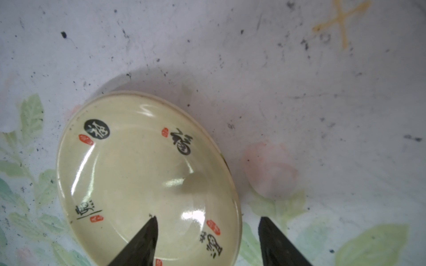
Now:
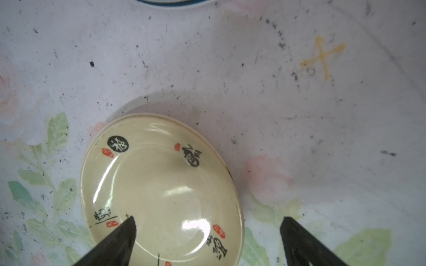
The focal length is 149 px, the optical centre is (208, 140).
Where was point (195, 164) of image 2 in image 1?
[186, 152]
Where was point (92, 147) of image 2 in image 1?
[67, 133]
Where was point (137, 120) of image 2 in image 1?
[116, 99]
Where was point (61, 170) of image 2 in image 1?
[39, 160]
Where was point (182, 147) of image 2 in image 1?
[170, 133]
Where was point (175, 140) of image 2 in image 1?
[162, 124]
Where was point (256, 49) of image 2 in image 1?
[258, 11]
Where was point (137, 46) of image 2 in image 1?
[115, 11]
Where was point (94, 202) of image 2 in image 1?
[72, 195]
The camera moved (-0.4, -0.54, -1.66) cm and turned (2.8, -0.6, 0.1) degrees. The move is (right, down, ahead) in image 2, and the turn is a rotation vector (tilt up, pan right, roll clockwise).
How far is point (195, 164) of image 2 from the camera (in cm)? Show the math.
Match in image 1: (186, 152)
Lens distortion: small
With the camera's turn undone = (186, 152) rotated by (-2.8, 0.6, -0.1) degrees = (188, 159)
Disparity in x = 188 - 195 = -7 px, too small to triangulate
Depth ≈ 12.2 cm
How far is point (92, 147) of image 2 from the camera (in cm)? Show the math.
Match in image 1: (67, 133)
Lens distortion: small
With the camera's turn undone = (67, 133) rotated by (-2.8, 0.6, -0.1) degrees = (70, 141)
Disparity in x = 70 - 92 = -22 px
Pixels from centre = 70 - 208 = -138 px
Depth = (focal length * move right - pixels from centre * move ahead) / disparity = (149 * (-0.4) - (-138) * (-1.66)) / (-22) = (-59.6 - 229.08) / (-22) = -288.68 / (-22) = 13.1 cm
